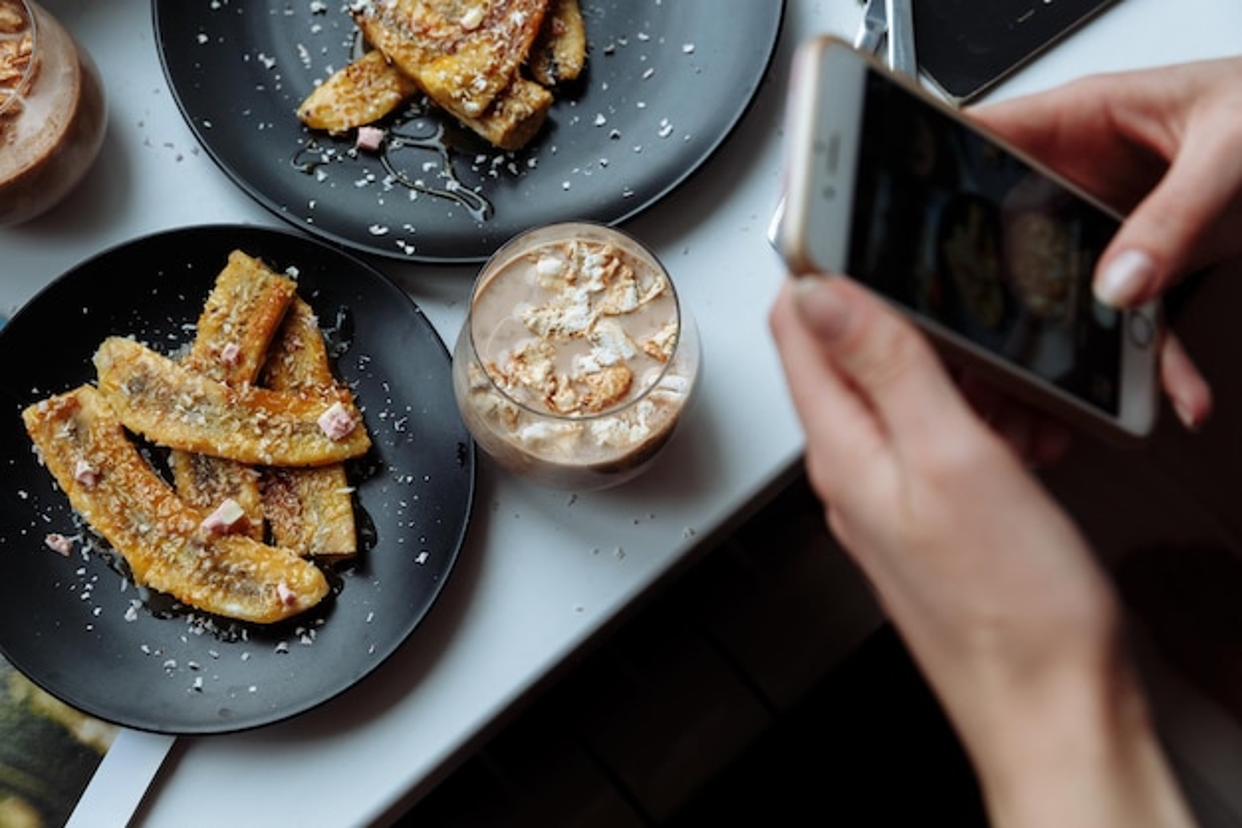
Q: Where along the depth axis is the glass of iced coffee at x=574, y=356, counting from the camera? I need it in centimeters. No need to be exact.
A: I'd say 69 cm.
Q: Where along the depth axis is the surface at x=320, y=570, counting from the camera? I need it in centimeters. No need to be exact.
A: I'd say 70 cm.
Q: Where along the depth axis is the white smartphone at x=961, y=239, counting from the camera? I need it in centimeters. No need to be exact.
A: I'd say 59 cm.
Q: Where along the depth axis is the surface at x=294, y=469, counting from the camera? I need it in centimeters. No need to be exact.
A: I'd say 71 cm.
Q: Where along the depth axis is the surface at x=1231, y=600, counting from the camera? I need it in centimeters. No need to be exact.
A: I'd say 87 cm.
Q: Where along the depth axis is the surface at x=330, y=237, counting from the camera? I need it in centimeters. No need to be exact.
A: I'd say 73 cm.
